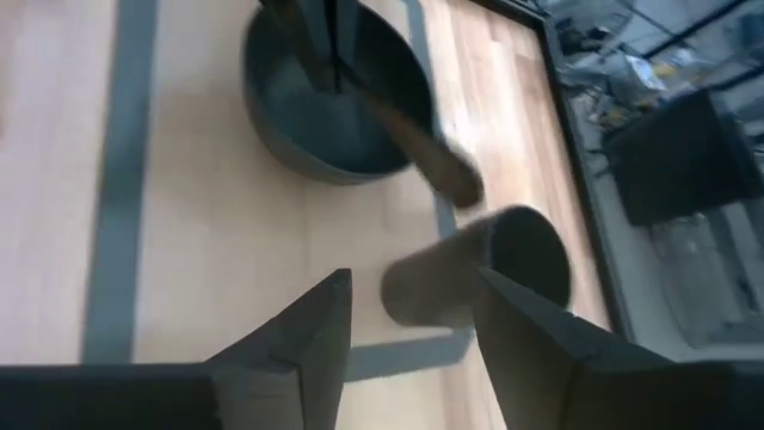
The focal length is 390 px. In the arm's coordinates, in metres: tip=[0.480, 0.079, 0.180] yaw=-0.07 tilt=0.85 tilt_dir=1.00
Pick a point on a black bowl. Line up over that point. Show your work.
Black bowl: at (322, 133)
Spot straight below the gripper: (260, 330)
Gap right in the image: about 0.033 m
Gap up in the image: about 0.163 m
Image right, in the arm's axes = (cos(yaw), sin(yaw)) = (cos(-0.07), sin(-0.07)) = (0.998, -0.070)
Image up, in the arm's axes = (-sin(yaw), cos(yaw)) = (0.070, 0.998)
Move = gap right * image right + gap up * image up = 0.033 * (0.998, -0.070) + 0.163 * (0.070, 0.998) = (0.044, 0.160) m
Target = tip + move = (0.480, 0.079) + (0.044, 0.160) = (0.524, 0.239) m
Length of the move = sqrt(0.044^2 + 0.160^2) = 0.166 m
Already lined up (within 0.02 m)? 0.166 >= 0.02, so no
